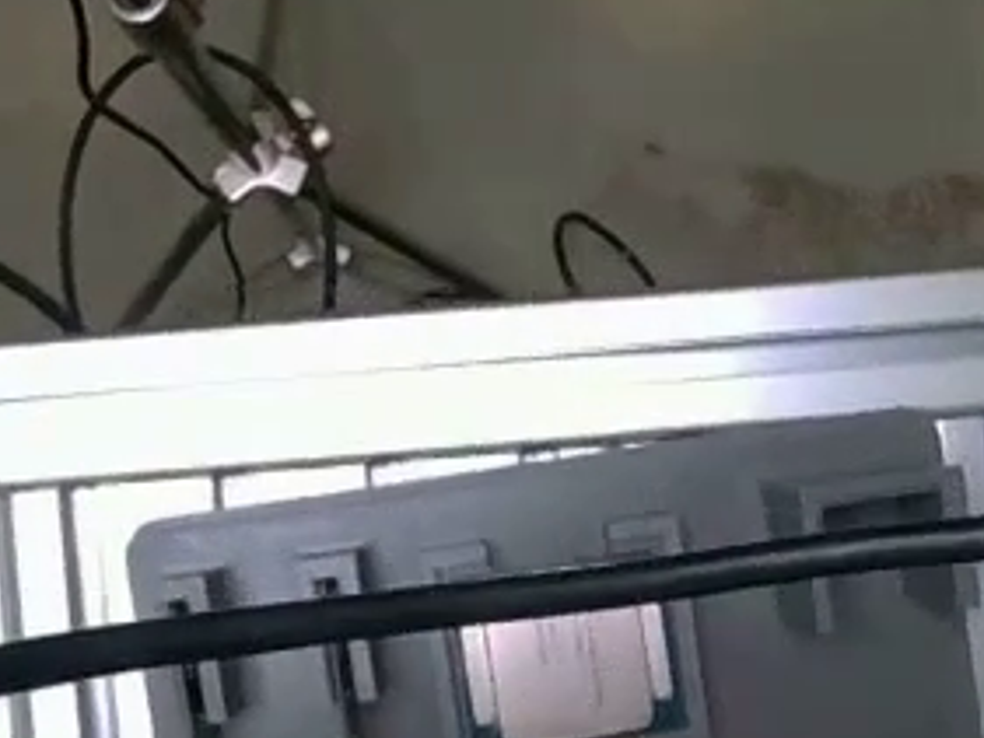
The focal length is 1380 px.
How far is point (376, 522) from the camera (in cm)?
34.6
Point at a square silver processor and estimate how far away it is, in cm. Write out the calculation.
Location: (565, 676)
Opposite edges: (469, 691), (671, 667)
Apparent size = √((671 - 469)² + (691 - 667)²) = 203 px
True size ≈ 4.9 cm
Depth = focal length · true size / apparent size = 1380 · 4.9 / 203 = 33.3 cm
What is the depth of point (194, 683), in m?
0.332
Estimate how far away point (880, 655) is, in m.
0.348
